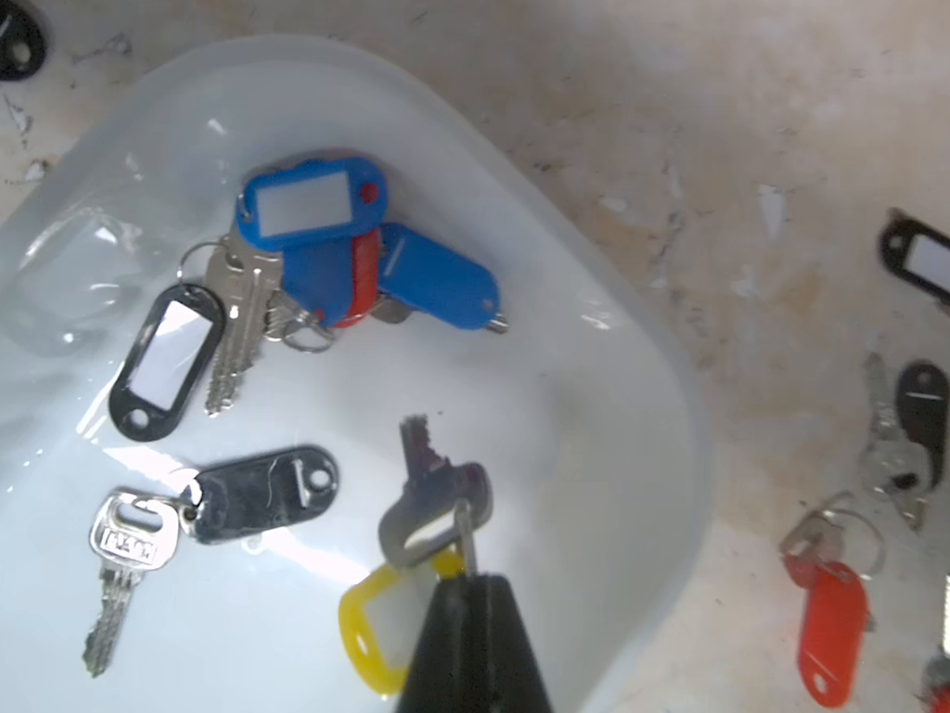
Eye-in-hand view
How wide does the blue tag at [427, 275] measure?
Answer:
Maybe 0.019 meters.
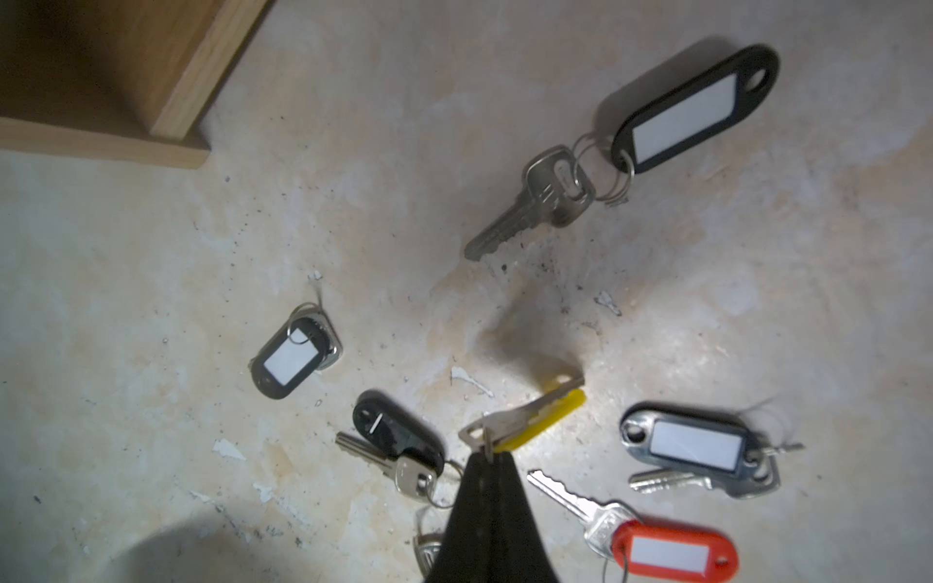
How wide does the black key tag at [724, 94] measure?
Answer:
Maybe 0.019 meters.
